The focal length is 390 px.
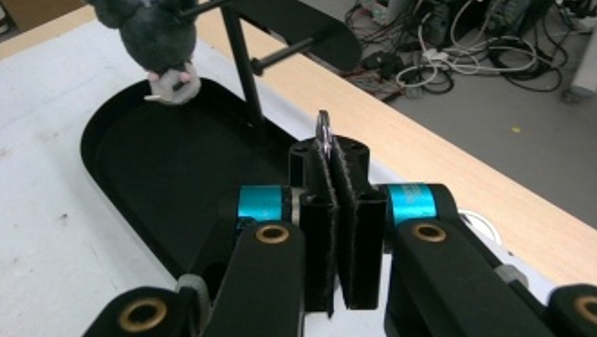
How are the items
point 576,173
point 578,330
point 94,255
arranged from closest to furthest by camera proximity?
point 578,330, point 94,255, point 576,173

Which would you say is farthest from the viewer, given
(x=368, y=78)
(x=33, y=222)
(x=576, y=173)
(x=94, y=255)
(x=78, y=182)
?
(x=368, y=78)

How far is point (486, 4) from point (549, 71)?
1.081ft

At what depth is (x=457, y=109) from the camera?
131.9 centimetres

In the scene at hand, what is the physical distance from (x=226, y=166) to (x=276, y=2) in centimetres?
20.5

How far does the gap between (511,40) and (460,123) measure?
48.3 cm

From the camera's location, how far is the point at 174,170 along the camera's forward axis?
1.240 feet

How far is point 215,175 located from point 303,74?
189mm

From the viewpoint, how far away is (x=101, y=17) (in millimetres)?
308

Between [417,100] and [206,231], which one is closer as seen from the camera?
[206,231]

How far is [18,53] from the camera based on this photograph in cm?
50.9

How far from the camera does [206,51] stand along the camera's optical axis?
0.50 m

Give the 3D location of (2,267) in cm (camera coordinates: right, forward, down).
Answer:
(-25.1, 32.2, 8.4)

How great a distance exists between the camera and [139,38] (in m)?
0.32

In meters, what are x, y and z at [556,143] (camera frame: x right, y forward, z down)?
(0.789, 1.220, -0.078)

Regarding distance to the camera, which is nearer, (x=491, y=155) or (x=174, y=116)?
(x=174, y=116)

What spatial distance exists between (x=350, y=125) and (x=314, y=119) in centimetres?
4.2

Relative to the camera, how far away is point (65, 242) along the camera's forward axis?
334mm

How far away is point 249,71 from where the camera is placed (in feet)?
1.00

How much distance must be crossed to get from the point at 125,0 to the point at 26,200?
0.21 m

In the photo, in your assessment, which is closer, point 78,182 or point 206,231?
point 206,231

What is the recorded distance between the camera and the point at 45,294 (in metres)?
0.31

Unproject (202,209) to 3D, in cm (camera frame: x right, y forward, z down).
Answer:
(-8.6, 35.0, 3.7)
